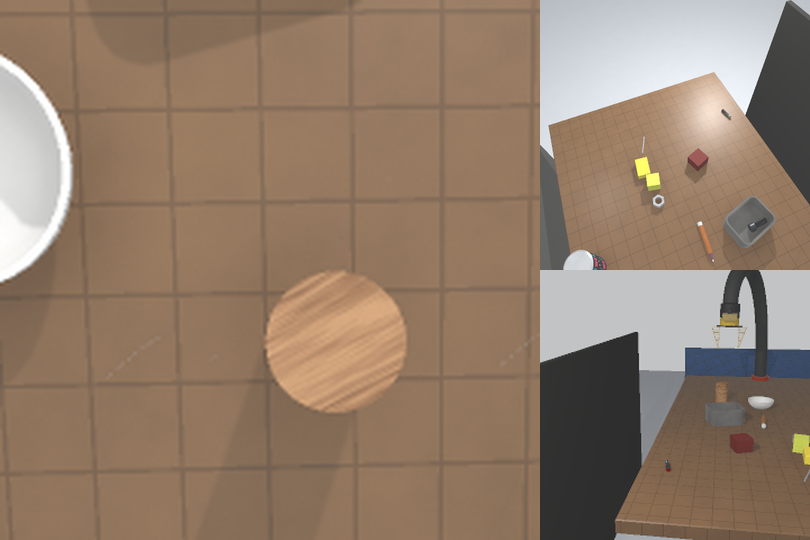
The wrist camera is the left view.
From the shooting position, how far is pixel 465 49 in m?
0.32

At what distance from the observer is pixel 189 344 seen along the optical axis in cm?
31.2

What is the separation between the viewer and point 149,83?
0.32 metres

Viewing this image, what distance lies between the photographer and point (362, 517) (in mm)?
306

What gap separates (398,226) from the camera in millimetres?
314

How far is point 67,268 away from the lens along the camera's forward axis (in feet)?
1.03

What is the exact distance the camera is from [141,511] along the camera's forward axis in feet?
1.01
